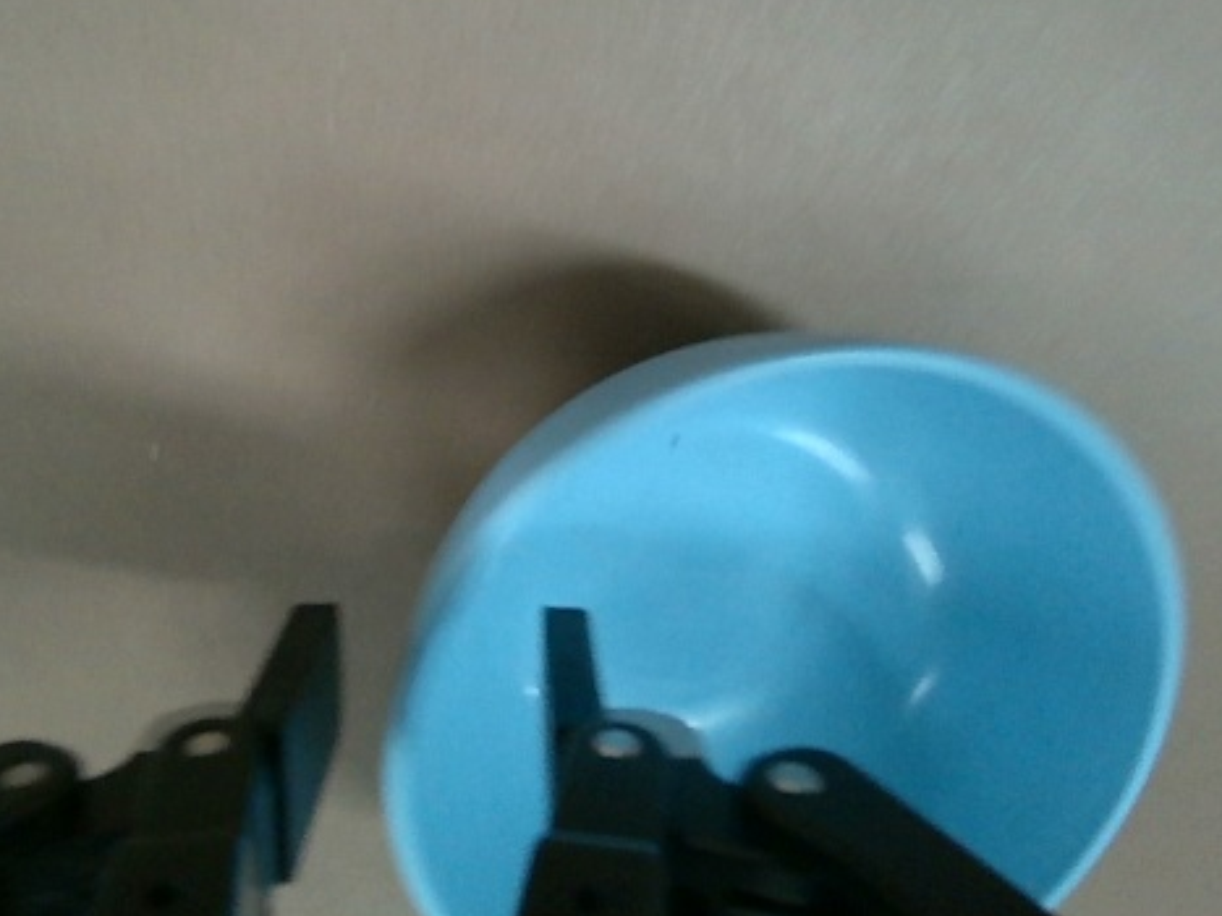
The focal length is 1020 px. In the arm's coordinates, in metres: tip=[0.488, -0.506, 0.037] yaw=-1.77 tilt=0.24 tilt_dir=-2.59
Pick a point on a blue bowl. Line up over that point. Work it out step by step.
Blue bowl: pixel (807, 626)
Going straight down, the gripper lands at: (432, 683)
Offset right in the picture ~ 0.076 m
Offset up in the picture ~ -0.009 m (measured parallel to the ground, though from here the point appears above the landing spot)
Picture right, in the arm's axes = (cos(yaw), sin(yaw)) = (cos(-1.77), sin(-1.77)) = (-0.198, -0.980)
Picture up, in the arm's axes = (-sin(yaw), cos(yaw)) = (0.980, -0.198)
Move = offset right * picture right + offset up * picture up = 0.076 * (-0.198, -0.980) + (-0.009) * (0.980, -0.198) = (-0.024, -0.073) m
Target = tip + move = (0.488, -0.506) + (-0.024, -0.073) = (0.464, -0.579) m
Distance to move = sqrt((-0.024)**2 + (-0.073)**2) = 0.077 m
Lined up to begin with (within 0.02 m)? 0.077 >= 0.02, so no
